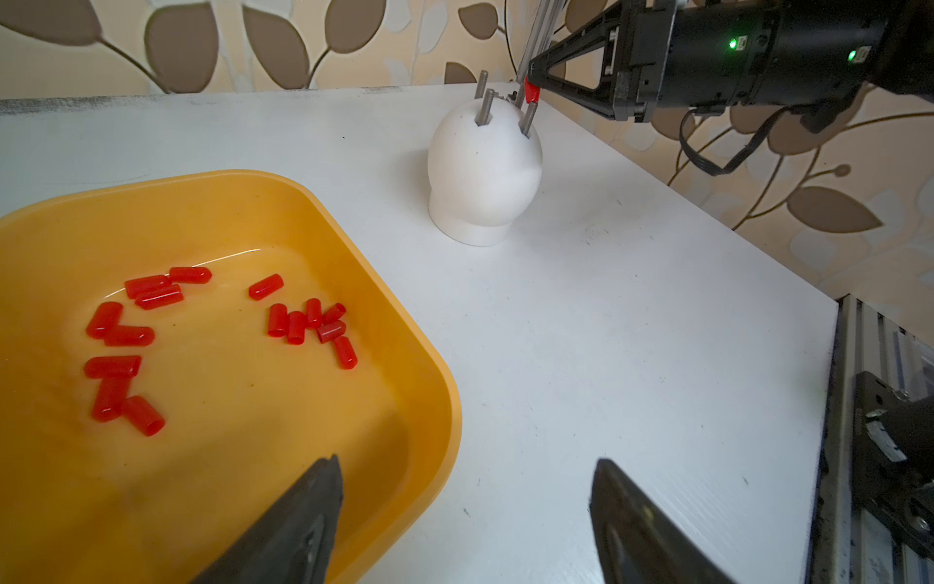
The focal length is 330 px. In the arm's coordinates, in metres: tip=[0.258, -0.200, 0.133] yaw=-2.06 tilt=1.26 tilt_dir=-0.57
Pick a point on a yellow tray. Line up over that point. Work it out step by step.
Yellow tray: pixel (124, 507)
Spot straight below the gripper: (409, 550)
Gap right in the image ≈ -0.142 m
Gap up in the image ≈ 0.011 m
Image right, in the arm's axes = (cos(yaw), sin(yaw)) = (cos(-2.06), sin(-2.06)) = (-0.470, -0.883)
Image up, in the arm's axes = (-sin(yaw), cos(yaw)) = (0.883, -0.470)
Move = gap right · image right + gap up · image up = -0.142 · (-0.470, -0.883) + 0.011 · (0.883, -0.470) = (0.076, 0.120) m
Target = tip + move = (0.258, -0.200) + (0.076, 0.120) = (0.334, -0.080) m
Distance to move = √(0.076² + 0.120²) = 0.142 m
Lined up before the move (within 0.02 m)? 0.142 ≥ 0.02, so no
